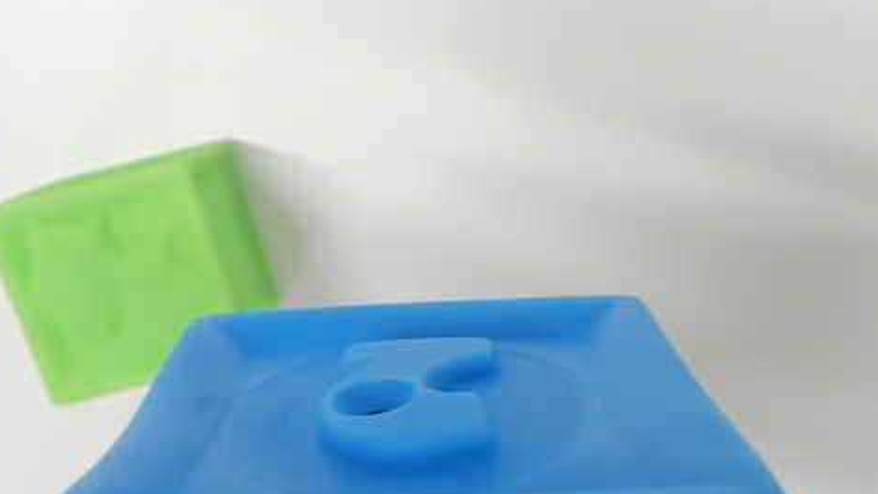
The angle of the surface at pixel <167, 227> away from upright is 88°.
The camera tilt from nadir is 11°.
